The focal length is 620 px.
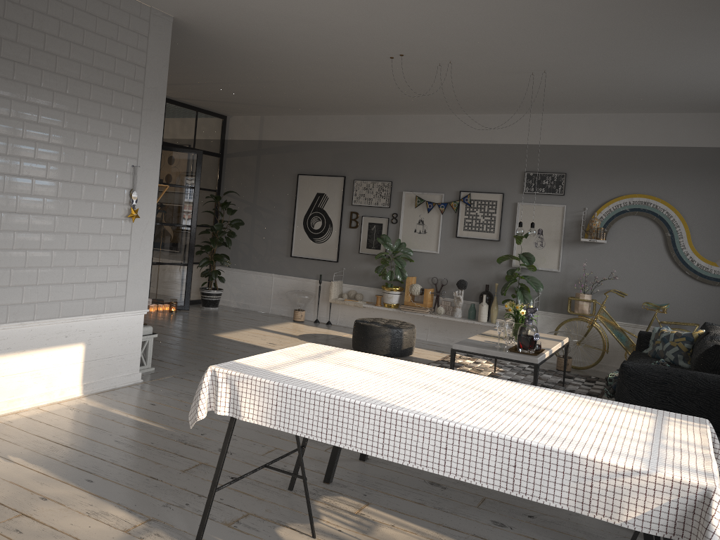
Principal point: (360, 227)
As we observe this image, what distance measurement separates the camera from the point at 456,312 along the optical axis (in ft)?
25.8

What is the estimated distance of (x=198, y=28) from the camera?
5.35 meters

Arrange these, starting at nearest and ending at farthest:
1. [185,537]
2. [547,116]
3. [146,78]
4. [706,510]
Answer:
[706,510] → [185,537] → [146,78] → [547,116]

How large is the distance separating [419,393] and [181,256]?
22.9 ft

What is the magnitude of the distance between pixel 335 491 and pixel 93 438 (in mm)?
1557

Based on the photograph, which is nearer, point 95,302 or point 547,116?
point 95,302

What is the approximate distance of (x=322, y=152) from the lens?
9.10 m

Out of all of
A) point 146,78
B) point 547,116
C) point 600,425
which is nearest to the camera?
point 600,425

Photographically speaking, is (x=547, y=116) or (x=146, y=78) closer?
(x=146, y=78)

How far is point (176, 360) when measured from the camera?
233 inches

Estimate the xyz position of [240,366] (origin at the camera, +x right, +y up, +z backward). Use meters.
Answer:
(-0.51, -0.59, -2.65)

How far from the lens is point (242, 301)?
9.66 meters

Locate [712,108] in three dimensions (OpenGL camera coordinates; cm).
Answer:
(374, 126, -660)

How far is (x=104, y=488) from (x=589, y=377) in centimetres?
516

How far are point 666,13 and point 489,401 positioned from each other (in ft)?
10.0

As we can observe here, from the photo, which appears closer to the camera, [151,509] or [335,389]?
[335,389]

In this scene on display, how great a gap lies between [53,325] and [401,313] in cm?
490

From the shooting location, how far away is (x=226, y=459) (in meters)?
3.63

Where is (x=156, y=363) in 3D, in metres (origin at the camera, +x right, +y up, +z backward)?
(-1.88, -1.26, -5.76)

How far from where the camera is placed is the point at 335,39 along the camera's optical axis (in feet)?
17.4

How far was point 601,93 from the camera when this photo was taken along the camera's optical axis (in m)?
6.36

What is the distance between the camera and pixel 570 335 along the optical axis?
6.88 meters

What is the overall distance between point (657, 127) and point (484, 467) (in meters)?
6.11
